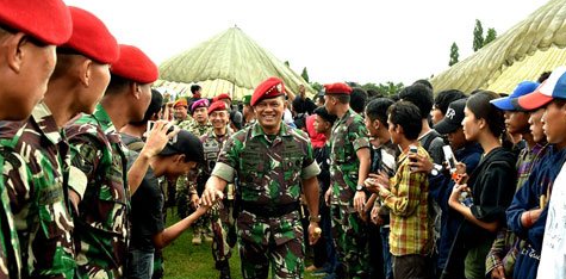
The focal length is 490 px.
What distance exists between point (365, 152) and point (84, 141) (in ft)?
14.2

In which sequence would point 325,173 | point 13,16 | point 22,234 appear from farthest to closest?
1. point 325,173
2. point 22,234
3. point 13,16

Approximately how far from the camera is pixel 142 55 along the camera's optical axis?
336 cm

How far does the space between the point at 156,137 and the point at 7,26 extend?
1966mm

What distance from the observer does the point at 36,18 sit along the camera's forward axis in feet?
4.67

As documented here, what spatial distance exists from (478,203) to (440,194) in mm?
525

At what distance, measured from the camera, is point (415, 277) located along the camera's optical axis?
14.0 ft

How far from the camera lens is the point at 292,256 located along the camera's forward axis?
464 cm

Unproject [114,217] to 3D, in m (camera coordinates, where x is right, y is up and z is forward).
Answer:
(-0.92, -0.43, 2.68)

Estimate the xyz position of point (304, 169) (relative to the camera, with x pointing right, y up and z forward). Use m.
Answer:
(0.23, -0.32, 5.10)

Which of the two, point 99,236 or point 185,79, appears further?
point 185,79

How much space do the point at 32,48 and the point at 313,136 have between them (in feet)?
24.9

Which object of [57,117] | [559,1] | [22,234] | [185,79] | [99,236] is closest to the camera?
[22,234]

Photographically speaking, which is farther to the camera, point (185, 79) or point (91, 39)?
point (185, 79)

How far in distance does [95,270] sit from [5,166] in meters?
1.21

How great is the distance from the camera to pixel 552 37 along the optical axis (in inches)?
397

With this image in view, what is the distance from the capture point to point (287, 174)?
4841 millimetres

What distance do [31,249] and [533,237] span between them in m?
2.75

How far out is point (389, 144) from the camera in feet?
19.0

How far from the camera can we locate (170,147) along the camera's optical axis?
13.3 ft

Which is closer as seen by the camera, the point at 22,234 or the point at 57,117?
the point at 22,234

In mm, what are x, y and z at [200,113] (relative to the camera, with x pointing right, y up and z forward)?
(-1525, 475, 9108)

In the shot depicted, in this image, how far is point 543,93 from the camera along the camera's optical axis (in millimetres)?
2727
